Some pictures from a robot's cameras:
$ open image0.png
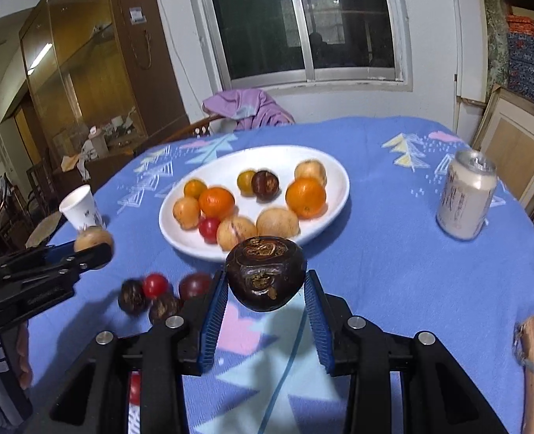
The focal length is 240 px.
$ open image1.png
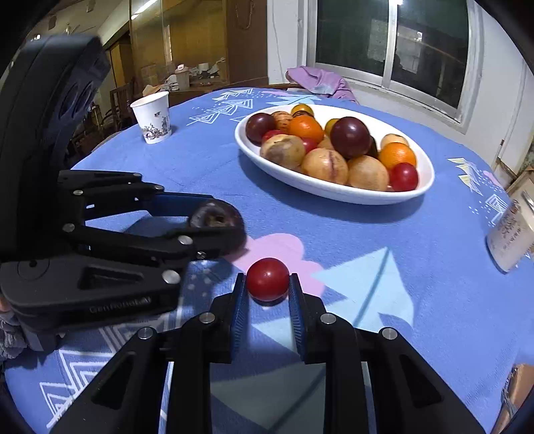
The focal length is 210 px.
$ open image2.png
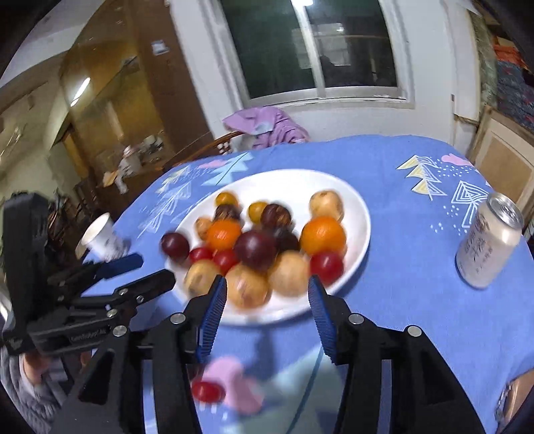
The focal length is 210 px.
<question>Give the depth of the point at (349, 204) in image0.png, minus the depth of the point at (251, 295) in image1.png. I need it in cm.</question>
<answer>17.2 cm.</answer>
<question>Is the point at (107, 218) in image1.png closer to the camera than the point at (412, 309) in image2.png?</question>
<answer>Nope.</answer>
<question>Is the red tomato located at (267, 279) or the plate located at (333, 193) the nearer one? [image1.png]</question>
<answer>The red tomato.</answer>
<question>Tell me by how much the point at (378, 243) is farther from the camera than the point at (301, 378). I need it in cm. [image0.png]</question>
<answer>9.3 cm.</answer>
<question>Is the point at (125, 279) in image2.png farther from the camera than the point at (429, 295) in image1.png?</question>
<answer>Yep.</answer>
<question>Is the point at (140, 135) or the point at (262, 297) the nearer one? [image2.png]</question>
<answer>The point at (262, 297).</answer>
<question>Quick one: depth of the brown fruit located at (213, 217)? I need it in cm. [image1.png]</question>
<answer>14.7 cm.</answer>
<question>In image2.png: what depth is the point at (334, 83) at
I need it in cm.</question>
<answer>101.4 cm.</answer>
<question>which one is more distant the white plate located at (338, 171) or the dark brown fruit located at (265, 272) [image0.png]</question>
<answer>The white plate.</answer>
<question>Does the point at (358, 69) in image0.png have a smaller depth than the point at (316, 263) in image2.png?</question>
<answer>Nope.</answer>
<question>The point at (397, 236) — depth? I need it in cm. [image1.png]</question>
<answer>16.3 cm.</answer>
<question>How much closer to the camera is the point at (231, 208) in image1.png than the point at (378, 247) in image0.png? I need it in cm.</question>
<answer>9.1 cm.</answer>
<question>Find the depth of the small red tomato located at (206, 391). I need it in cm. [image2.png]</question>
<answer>12.8 cm.</answer>
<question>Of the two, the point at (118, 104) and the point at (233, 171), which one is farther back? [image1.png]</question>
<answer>The point at (118, 104).</answer>
